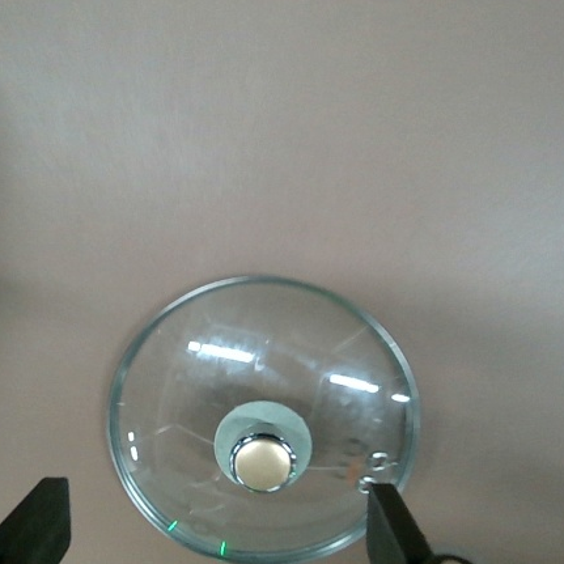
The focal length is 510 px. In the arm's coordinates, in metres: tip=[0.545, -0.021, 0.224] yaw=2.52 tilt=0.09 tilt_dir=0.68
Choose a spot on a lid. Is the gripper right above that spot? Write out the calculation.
Lid: pixel (221, 378)
Where the gripper would land: (244, 349)
Error right in the image ≈ -0.018 m
Error up in the image ≈ -0.023 m
Image right, in the arm's axes = (cos(yaw), sin(yaw)) = (cos(2.52), sin(2.52)) = (-0.813, 0.582)
Image up, in the arm's axes = (-sin(yaw), cos(yaw)) = (-0.582, -0.813)
Move = error right · image right + error up · image up = -0.018 · (-0.813, 0.582) + (-0.023) · (-0.582, -0.813) = (0.028, 0.008) m
New position = tip + move = (0.545, -0.021) + (0.028, 0.008) = (0.573, -0.013) m
Length of the move = √(0.028² + 0.008²) = 0.029 m
Lined up (within 0.02 m)? 0.029 ≥ 0.02, so no
